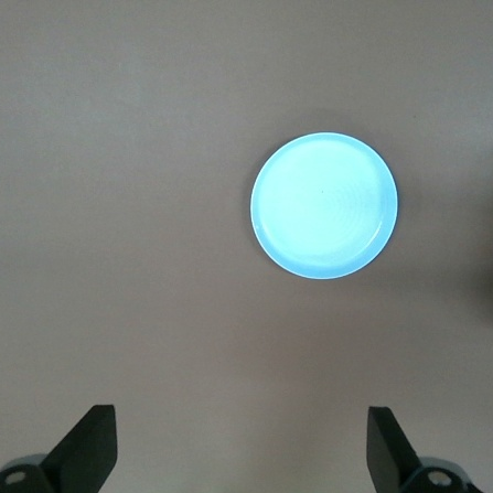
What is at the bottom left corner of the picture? It is a black gripper finger.
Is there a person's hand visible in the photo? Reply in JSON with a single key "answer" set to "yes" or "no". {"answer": "no"}
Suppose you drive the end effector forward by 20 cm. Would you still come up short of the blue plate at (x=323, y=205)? yes
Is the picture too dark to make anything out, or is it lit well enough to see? Lit well enough to see
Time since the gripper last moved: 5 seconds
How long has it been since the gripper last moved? 5 seconds
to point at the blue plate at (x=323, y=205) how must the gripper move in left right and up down 8.1 cm right, 11.0 cm up
